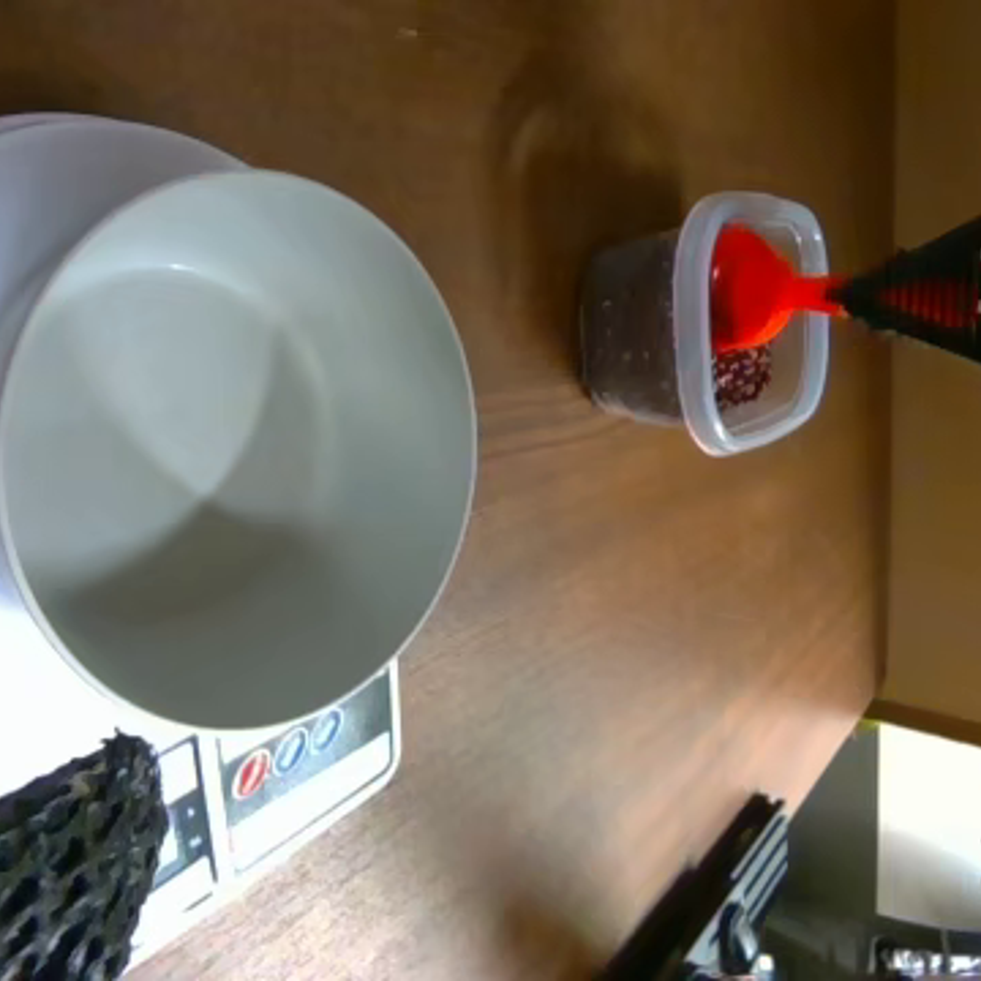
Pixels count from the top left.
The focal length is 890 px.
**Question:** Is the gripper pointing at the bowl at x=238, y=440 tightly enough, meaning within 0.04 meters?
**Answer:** no

